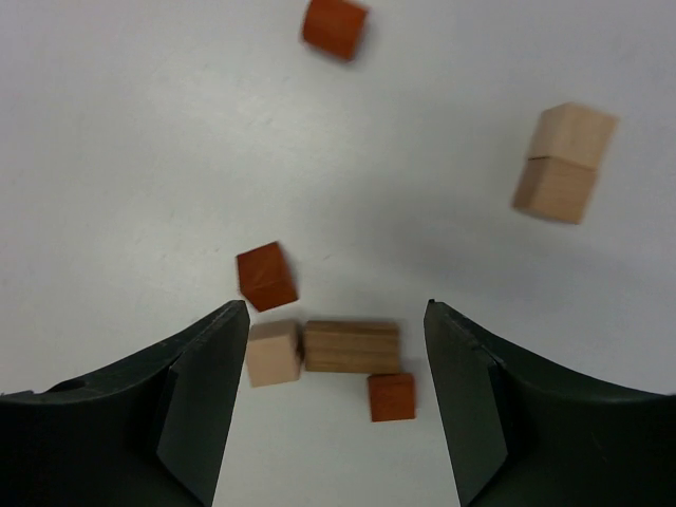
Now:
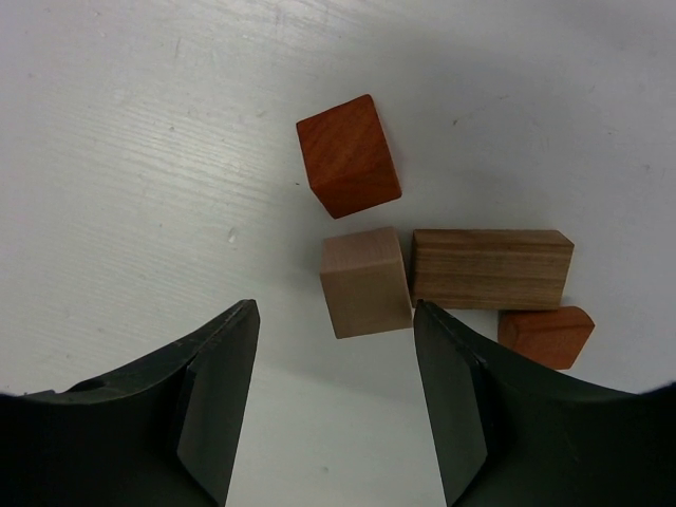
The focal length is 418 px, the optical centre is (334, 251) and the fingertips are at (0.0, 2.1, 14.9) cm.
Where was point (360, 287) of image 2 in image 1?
[265, 352]
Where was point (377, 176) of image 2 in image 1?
[279, 287]
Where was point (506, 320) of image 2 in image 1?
[367, 381]
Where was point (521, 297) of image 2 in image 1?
[372, 364]
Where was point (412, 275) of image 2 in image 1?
[302, 348]
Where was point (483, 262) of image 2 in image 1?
[346, 341]
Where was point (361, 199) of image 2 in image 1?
[272, 300]
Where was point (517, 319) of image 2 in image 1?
[371, 379]
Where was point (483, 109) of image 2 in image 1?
[341, 250]
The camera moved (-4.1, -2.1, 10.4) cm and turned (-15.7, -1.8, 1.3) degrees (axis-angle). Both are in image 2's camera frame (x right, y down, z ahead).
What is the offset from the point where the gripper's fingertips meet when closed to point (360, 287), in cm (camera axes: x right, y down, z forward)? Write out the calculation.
Same point in image 1: (265, 352)
Lens distortion: small
Corrected for the turn = (265, 352) rotated by (15.7, 1.8, -1.3) degrees = (281, 237)
Parallax in x = 281 − 360 = -79 px
Pixels from centre = 281 − 334 = -53 px
Depth = (focal length × move right − pixels from centre × move ahead) ÷ parallax = (418 × (-4.1) − (-53) × 10.4) ÷ (-79) = (-1713.8 − (-551.2)) ÷ (-79) = -1162.6 ÷ (-79) = 14.7 cm
Right of the camera = (x − centre x) × depth ÷ focal length = (360 − 334) × 14.7 ÷ 418 = 0.9 cm
Down from the camera = (y − centre y) × depth ÷ focal length = (287 − 251) × 14.7 ÷ 418 = 1.3 cm
From the fingertips = (right, down, depth) − fingertips = (0.9, 1.3, 14.7) − (0.0, 2.1, 14.9) = (0.9, -0.8, -0.2) cm
Is that point where the fingertips would close? yes
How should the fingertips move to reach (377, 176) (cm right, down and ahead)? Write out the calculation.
Same point in image 1: (279, 287)
Lens distortion: small
Corrected for the turn = (279, 287) rotated by (15.7, 1.8, -1.3) degrees = (291, 173)
Parallax in x = 291 − 377 = -86 px
Pixels from centre = 291 − 334 = -43 px
Depth = (focal length × move right − pixels from centre × move ahead) ÷ parallax = (418 × (-4.1) − (-43) × 10.4) ÷ (-86) = (-1713.8 − (-447.2)) ÷ (-86) = -1266.6 ÷ (-86) = 14.7 cm
Right of the camera = (x − centre x) × depth ÷ focal length = (377 − 334) × 14.7 ÷ 418 = 1.5 cm
Down from the camera = (y − centre y) × depth ÷ focal length = (176 − 251) × 14.7 ÷ 418 = -2.6 cm
From the fingertips = (right, down, depth) − fingertips = (1.5, -2.6, 14.7) − (0.0, 2.1, 14.9) = (1.5, -4.7, -0.2) cm
Is that point where the fingertips would close? no
